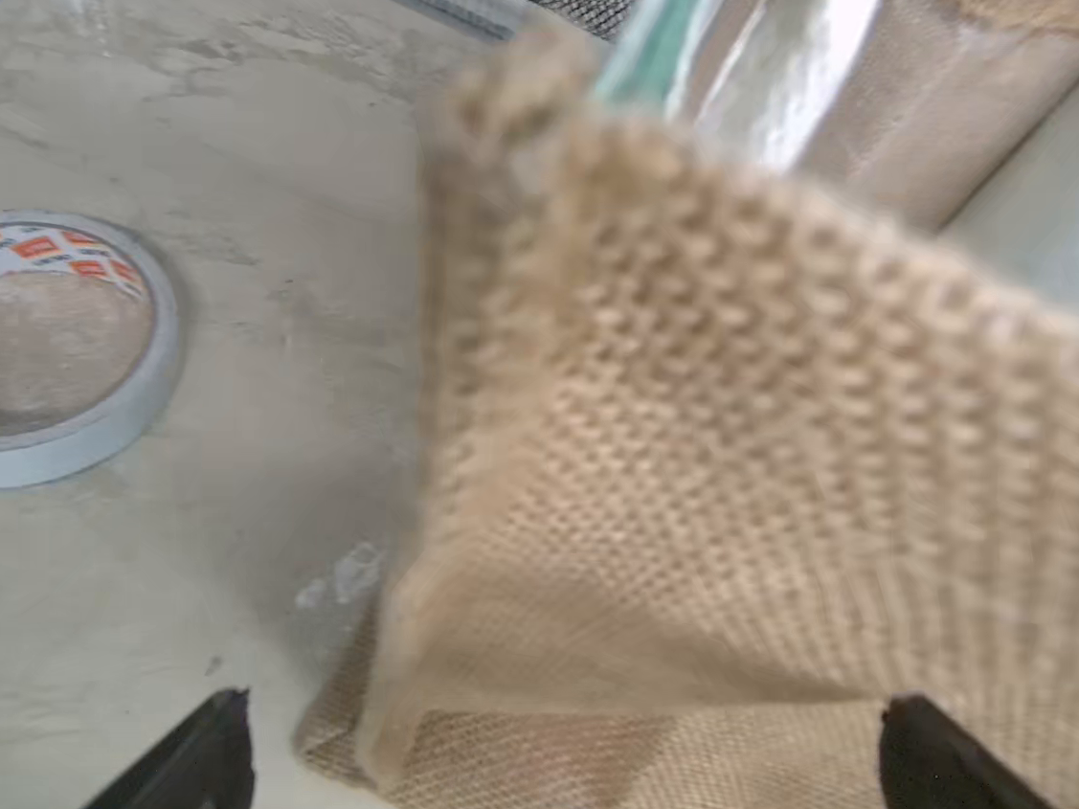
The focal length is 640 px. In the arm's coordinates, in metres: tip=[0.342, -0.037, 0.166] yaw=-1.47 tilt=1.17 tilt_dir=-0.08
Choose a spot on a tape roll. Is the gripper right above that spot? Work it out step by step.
Tape roll: pixel (5, 351)
Going straight down, the gripper lands at: (398, 804)
Offset right in the image ≈ -0.156 m
Offset up in the image ≈ 0.122 m
Image right, in the arm's axes = (cos(yaw), sin(yaw)) = (cos(-1.47), sin(-1.47)) = (0.101, -0.995)
Image up, in the arm's axes = (-sin(yaw), cos(yaw)) = (0.995, 0.101)
Move = offset right * image right + offset up * image up = -0.156 * (0.101, -0.995) + 0.122 * (0.995, 0.101) = (0.106, 0.168) m
Target = tip + move = (0.342, -0.037) + (0.106, 0.168) = (0.448, 0.131) m
Distance to move = sqrt(0.106^2 + 0.168^2) = 0.199 m
Lined up (within 0.02 m)? 0.199 >= 0.02, so no
